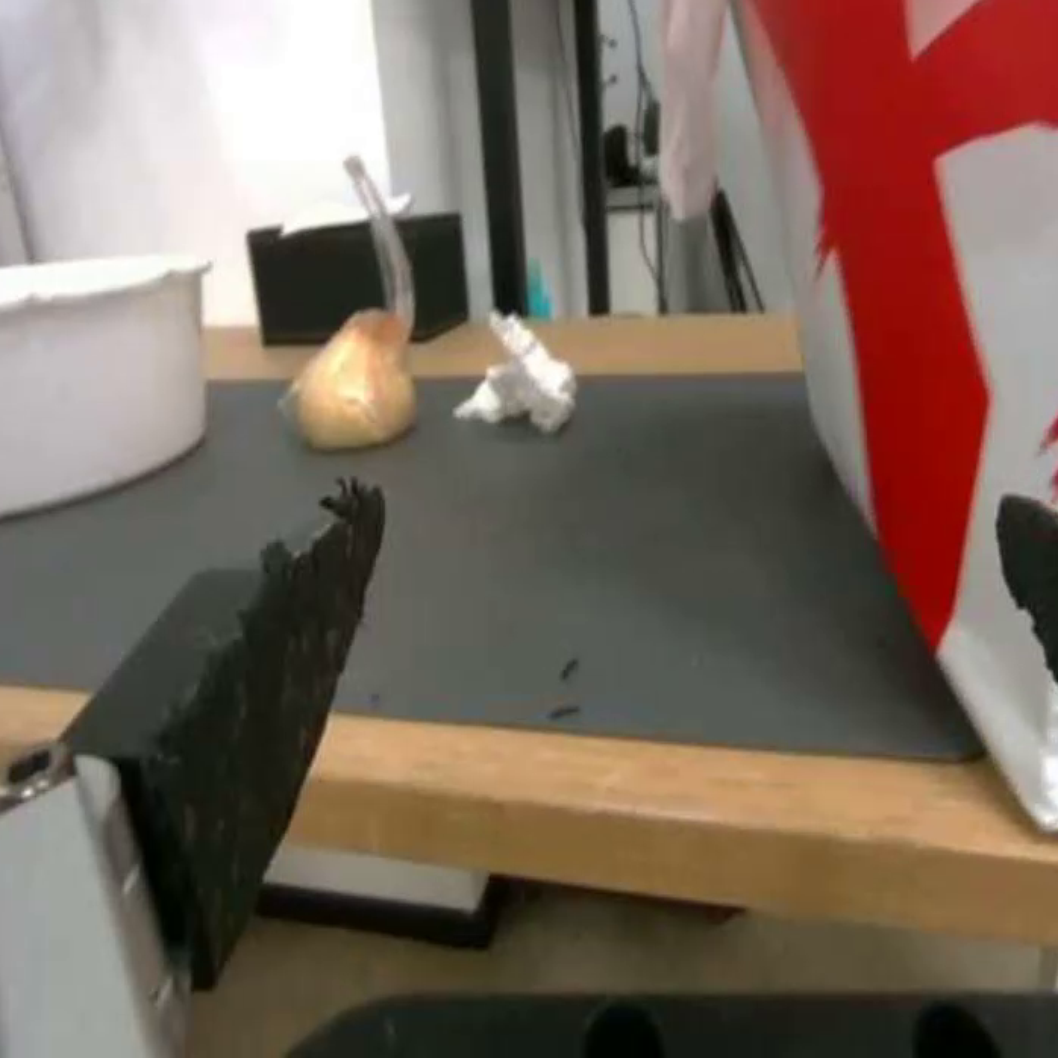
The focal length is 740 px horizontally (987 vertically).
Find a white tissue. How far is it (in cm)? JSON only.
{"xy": [532, 385], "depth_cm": 48.3}
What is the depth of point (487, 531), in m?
0.375
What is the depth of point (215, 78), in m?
0.913
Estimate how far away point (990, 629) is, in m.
0.205
